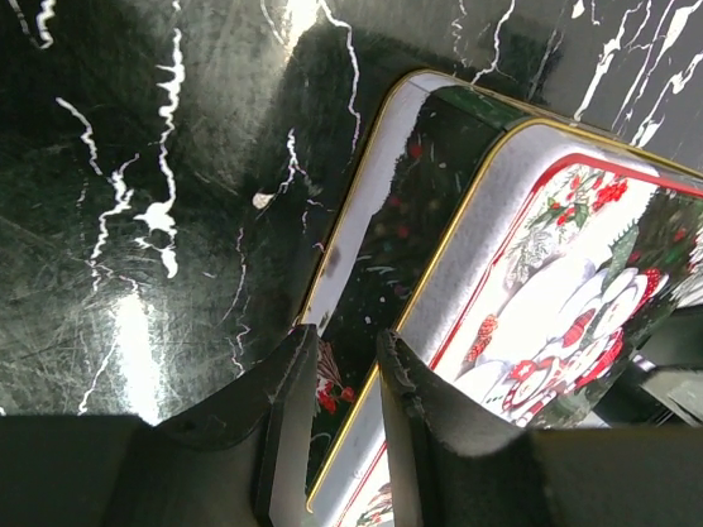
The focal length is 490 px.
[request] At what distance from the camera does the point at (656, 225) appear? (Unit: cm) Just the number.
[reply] 16.5
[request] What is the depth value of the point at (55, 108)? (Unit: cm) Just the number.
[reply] 10.6
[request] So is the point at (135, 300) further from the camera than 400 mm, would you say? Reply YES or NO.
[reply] NO.
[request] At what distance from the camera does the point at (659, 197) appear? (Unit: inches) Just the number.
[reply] 6.0
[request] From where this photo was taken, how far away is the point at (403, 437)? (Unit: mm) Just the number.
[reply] 86
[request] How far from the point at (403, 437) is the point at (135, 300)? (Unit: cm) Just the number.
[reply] 9.7
